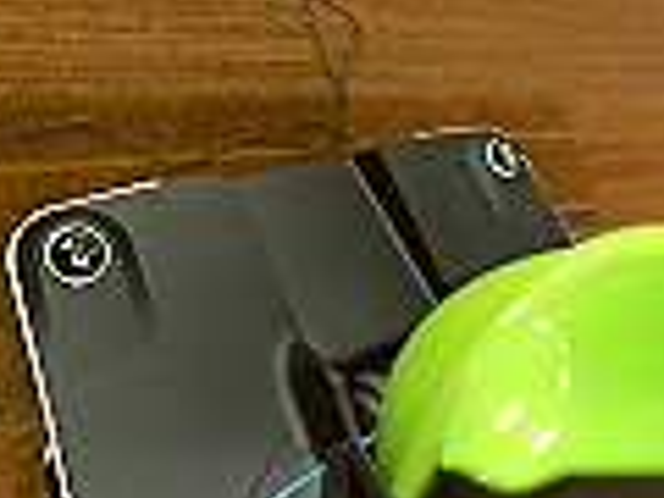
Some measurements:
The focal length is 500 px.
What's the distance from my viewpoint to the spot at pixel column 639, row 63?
Approximately 1399 millimeters
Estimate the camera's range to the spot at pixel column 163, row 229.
Approximately 463 millimeters
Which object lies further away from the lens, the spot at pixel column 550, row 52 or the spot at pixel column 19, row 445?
The spot at pixel column 550, row 52
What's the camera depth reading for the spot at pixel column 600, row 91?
Approximately 1305 millimeters
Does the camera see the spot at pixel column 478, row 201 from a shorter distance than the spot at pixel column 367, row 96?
Yes
